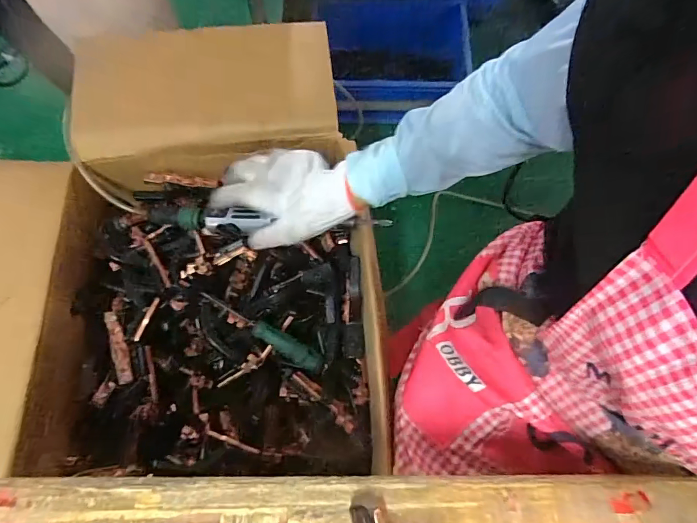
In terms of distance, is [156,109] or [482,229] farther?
[482,229]

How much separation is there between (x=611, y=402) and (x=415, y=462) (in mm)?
168

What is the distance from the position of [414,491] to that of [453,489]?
1.03 inches

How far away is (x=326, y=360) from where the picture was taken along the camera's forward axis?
1.697 feet

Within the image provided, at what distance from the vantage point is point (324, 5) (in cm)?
134.9

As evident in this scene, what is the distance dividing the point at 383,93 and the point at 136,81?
78.4cm

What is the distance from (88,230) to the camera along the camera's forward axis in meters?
0.54

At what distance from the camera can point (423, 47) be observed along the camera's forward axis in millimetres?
1516

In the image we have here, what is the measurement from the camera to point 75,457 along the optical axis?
0.46 m

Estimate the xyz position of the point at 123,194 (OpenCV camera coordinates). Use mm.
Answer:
(-314, -93, 586)

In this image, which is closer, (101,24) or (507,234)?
(507,234)

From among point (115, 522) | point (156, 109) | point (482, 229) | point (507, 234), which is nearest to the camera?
point (115, 522)

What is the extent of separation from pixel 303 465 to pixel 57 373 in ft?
1.00

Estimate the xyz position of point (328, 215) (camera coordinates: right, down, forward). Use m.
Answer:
(-0.021, -0.046, 0.432)

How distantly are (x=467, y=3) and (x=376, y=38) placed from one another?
0.30 meters

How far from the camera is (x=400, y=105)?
4.007 ft

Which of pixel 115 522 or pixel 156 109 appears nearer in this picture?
pixel 115 522

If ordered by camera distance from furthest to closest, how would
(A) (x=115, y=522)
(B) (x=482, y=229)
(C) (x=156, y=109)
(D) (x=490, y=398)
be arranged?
1. (B) (x=482, y=229)
2. (C) (x=156, y=109)
3. (D) (x=490, y=398)
4. (A) (x=115, y=522)

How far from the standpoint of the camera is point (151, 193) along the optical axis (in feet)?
1.97

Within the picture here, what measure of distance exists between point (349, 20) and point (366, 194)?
1205 mm

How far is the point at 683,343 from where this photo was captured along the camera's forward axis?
0.21m

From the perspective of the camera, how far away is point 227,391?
0.56 meters

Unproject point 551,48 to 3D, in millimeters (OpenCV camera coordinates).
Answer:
(125, -132, 273)
